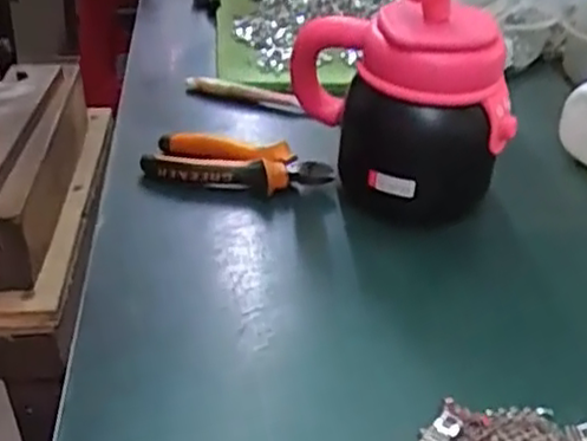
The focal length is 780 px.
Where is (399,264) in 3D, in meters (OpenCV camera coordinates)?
(0.073, 0.030, 0.538)

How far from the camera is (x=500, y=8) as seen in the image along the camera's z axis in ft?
2.17

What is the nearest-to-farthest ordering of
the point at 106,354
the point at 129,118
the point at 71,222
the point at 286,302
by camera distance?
the point at 106,354, the point at 286,302, the point at 71,222, the point at 129,118

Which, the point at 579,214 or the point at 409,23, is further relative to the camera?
the point at 579,214

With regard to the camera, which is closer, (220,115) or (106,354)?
(106,354)

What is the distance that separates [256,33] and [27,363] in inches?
18.82

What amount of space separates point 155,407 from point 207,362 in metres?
0.04

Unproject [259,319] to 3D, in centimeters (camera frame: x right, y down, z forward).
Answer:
(-2.2, 6.3, 49.5)

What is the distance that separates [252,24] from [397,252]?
16.61 inches

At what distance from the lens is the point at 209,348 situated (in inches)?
18.47

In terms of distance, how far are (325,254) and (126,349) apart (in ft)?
0.52

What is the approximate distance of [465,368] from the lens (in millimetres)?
451

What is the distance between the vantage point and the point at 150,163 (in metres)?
0.62

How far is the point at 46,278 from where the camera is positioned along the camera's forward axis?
52.2cm

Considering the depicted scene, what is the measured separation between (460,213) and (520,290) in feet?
0.32

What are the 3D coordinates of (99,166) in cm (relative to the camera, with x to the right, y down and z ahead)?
(-17.1, -4.8, 68.7)

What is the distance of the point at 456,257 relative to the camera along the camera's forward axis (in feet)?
1.76

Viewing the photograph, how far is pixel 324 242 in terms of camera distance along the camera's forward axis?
566mm

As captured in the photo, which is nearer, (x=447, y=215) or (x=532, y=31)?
(x=447, y=215)

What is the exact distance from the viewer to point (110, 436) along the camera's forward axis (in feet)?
1.34

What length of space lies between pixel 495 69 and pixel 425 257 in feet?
0.46

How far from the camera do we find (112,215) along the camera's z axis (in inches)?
23.21

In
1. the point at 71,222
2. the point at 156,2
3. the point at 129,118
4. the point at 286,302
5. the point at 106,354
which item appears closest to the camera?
the point at 106,354
